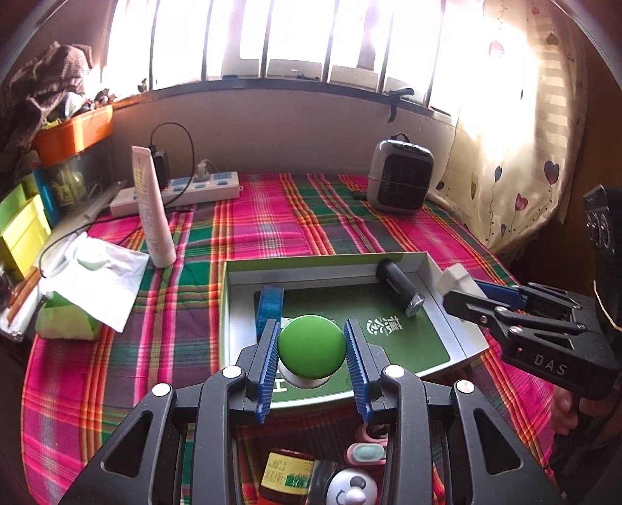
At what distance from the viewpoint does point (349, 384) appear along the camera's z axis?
18.3 centimetres

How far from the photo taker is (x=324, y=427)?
6.08 inches

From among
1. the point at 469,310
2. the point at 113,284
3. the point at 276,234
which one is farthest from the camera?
the point at 276,234

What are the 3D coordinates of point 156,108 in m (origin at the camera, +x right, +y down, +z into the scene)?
(-0.360, -0.365, 0.384)

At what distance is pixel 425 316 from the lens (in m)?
0.247

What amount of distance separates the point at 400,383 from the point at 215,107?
58.3 centimetres

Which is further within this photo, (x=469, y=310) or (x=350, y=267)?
(x=350, y=267)

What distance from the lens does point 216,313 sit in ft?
0.729

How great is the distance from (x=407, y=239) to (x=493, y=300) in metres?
0.253

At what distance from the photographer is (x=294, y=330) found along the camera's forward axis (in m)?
0.108

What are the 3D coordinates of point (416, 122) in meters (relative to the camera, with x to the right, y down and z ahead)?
(0.277, -0.371, 0.503)

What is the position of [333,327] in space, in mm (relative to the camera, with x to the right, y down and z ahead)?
(11, 30, 110)

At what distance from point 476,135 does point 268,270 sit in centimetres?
64.4

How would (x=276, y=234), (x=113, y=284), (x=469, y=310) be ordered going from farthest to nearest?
(x=276, y=234) > (x=113, y=284) > (x=469, y=310)

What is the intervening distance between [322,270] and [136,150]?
0.242 m

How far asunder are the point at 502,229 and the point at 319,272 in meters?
0.536

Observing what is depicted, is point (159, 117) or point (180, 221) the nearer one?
point (180, 221)

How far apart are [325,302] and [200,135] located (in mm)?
481

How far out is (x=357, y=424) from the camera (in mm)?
158

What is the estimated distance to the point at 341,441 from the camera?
0.480ft

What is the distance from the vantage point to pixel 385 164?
36.8 centimetres

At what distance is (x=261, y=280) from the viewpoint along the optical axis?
0.251 metres

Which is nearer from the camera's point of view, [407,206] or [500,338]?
[500,338]
